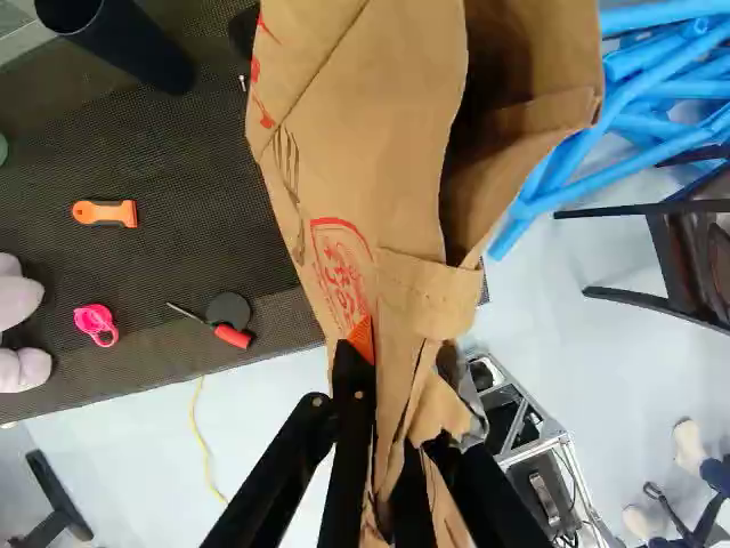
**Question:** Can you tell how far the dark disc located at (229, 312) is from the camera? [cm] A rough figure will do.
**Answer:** 48 cm.

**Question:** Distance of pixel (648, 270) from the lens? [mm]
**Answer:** 1134 mm.

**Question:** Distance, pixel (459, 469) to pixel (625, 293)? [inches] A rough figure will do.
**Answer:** 48 in.

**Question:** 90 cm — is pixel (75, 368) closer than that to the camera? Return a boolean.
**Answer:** True

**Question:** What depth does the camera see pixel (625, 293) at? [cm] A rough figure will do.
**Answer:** 96 cm.

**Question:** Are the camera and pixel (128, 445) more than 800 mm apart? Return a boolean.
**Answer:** True

